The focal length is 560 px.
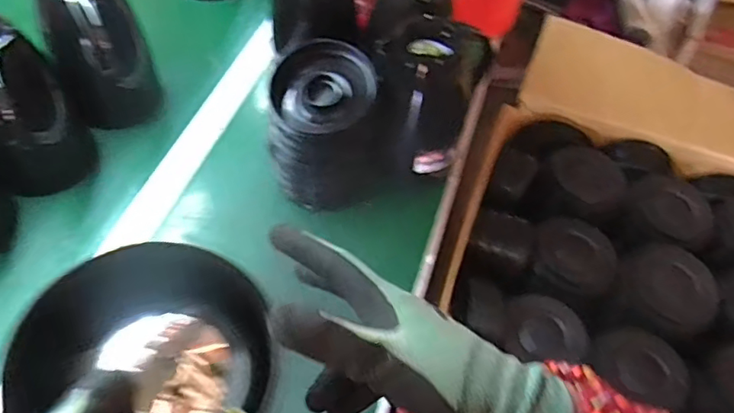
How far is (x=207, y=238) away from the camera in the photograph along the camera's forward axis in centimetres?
68.8

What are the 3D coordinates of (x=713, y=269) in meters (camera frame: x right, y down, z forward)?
(0.474, 0.086, 0.762)

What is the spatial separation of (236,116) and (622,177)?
0.58 metres

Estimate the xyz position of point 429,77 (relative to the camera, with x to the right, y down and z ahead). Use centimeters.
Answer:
(7.3, -15.2, 65.4)

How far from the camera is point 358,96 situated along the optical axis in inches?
24.84

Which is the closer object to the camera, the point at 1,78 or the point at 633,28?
the point at 1,78

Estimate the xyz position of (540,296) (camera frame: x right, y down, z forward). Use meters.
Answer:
(0.235, 0.122, 0.753)

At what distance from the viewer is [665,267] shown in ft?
2.52

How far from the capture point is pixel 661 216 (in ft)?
2.69

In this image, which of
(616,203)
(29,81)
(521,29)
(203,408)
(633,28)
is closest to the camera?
(203,408)

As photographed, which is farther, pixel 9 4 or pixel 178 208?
pixel 9 4

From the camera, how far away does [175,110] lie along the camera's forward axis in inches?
33.92

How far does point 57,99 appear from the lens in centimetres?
67.4

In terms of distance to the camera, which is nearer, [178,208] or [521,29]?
[178,208]

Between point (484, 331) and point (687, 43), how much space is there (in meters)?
1.29

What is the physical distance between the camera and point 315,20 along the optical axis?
0.74 metres

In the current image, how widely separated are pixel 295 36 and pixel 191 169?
0.755ft

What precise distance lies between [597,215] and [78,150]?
714mm

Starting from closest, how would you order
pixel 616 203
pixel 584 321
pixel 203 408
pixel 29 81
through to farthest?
pixel 203 408
pixel 29 81
pixel 584 321
pixel 616 203

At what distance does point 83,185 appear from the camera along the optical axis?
0.72 meters

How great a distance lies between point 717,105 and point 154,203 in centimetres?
90.9

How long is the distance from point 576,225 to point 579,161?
104 millimetres

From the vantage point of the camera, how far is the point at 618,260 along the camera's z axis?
775 mm
